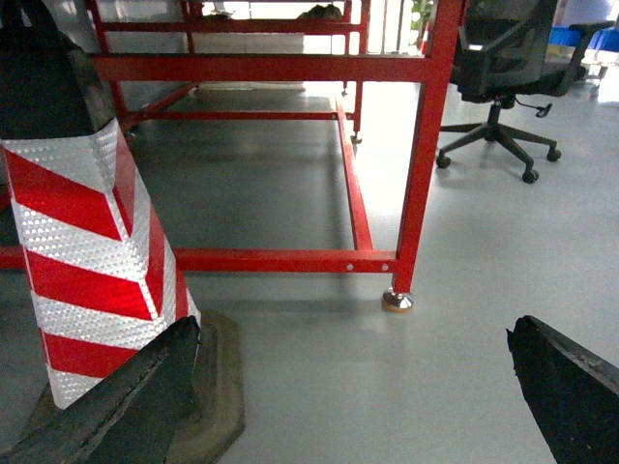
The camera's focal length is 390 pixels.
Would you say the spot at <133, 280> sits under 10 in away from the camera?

no

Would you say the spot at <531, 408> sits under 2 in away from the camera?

no

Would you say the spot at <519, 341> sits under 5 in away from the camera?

yes

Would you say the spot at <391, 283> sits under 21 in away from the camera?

no

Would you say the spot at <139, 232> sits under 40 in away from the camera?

yes

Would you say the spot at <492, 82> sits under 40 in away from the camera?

no

